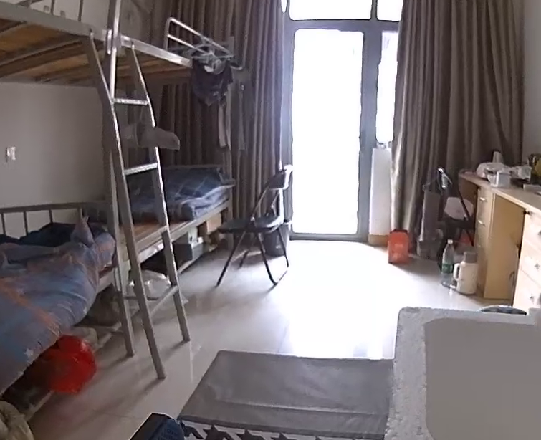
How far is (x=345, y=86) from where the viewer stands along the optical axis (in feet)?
12.569

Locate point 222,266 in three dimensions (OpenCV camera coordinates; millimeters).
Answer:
(-367, 347, 3340)

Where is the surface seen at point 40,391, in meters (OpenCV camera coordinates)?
(-0.960, 0.625, 1.510)

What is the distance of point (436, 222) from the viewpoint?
3219 mm

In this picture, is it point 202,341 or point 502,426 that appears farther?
point 202,341

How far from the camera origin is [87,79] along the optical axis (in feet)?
9.291

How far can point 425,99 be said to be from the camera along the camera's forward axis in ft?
11.512

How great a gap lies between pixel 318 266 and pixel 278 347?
4.269 ft

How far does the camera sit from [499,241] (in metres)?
2.432

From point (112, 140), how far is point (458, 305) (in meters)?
2.145

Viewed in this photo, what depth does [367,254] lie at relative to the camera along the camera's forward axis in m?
3.674

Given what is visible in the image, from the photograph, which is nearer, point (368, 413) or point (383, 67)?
point (368, 413)

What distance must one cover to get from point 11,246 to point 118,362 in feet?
2.565

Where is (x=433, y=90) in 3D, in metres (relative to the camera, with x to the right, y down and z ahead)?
(1.328, -1.139, 3.475)

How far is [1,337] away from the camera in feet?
3.410

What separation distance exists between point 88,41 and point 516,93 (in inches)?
131.16

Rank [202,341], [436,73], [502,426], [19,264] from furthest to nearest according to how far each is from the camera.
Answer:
[436,73] > [202,341] > [19,264] > [502,426]

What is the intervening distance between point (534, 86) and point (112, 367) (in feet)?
11.748

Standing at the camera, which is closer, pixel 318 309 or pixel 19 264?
pixel 19 264

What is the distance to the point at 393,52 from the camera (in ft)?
12.049

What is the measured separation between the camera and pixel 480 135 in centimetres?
349.4

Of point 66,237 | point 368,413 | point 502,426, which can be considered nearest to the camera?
point 502,426

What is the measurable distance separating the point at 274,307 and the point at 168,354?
2.543 feet
